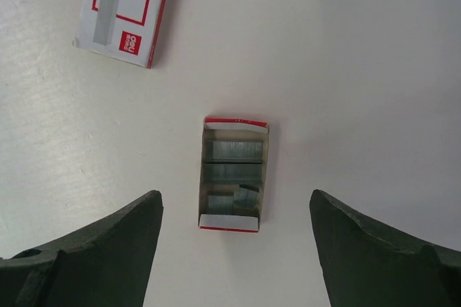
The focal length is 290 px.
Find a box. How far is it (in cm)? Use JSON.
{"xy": [119, 23], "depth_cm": 14.9}
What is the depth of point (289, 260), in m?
0.199
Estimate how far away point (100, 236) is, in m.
0.087
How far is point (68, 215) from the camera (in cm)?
18.4
